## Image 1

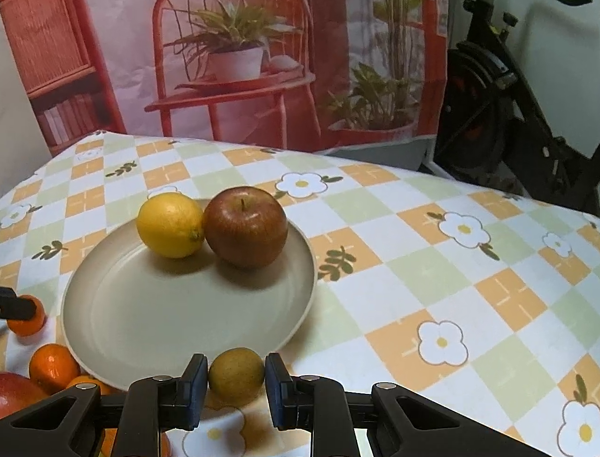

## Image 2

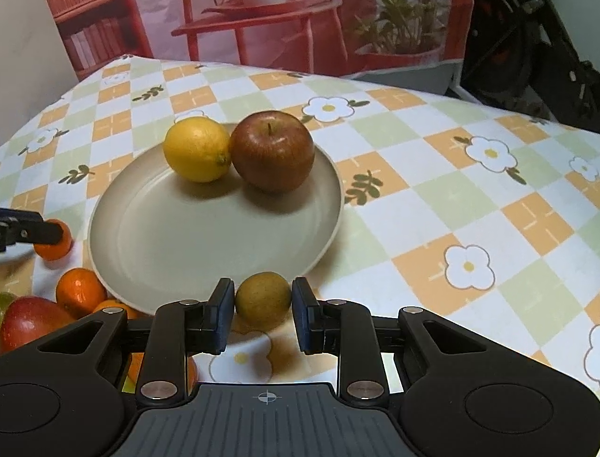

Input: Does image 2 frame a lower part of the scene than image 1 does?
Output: yes
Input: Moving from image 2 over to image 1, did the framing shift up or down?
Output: up
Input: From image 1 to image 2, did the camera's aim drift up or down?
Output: down
